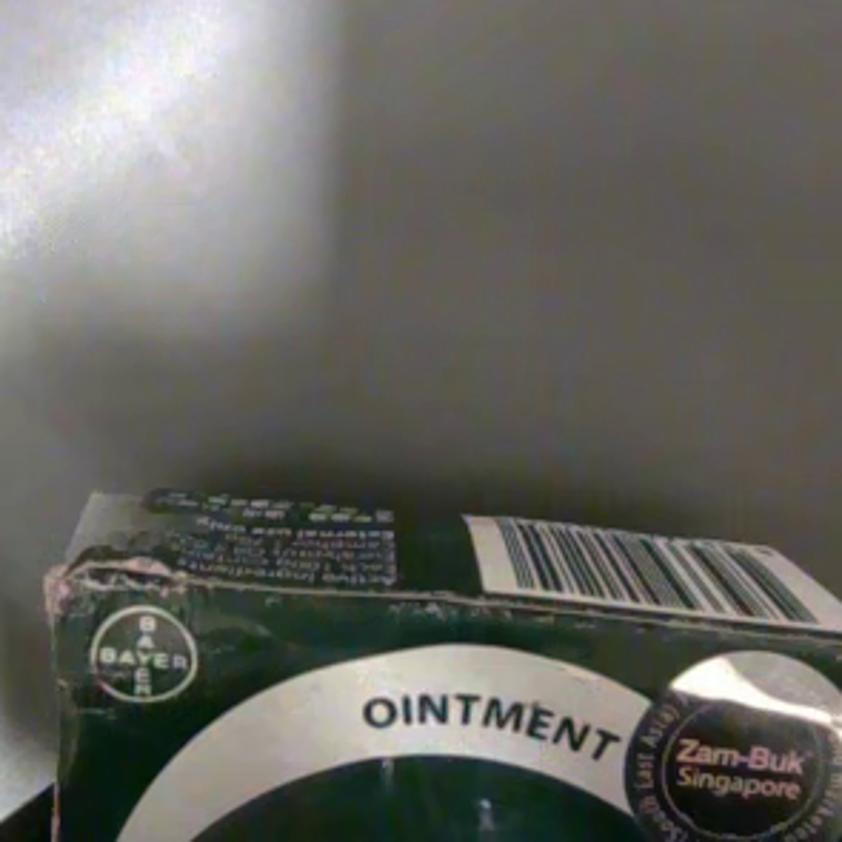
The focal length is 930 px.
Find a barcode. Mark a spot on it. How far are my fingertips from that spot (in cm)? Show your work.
Where the fingertips would meet: pixel (400, 829), depth ≈ 9.5 cm
Barcode: pixel (558, 560), depth ≈ 7.7 cm
Forward = object depth - fingertip depth = 7.7 - 9.5 = -1.8 cm
Right of the fingertips ≈ 1.3 cm
Down from the fingertips ≈ -2.9 cm
Distance = √(forward² + right² + down²) = √((-1.8)² + 1.3² + (-2.9)²) = 3.7 cm
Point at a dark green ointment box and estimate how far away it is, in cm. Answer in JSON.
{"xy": [463, 743], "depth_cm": 6.8}
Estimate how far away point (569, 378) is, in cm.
9.3
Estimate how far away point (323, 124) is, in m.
0.084
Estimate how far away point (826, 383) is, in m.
0.096
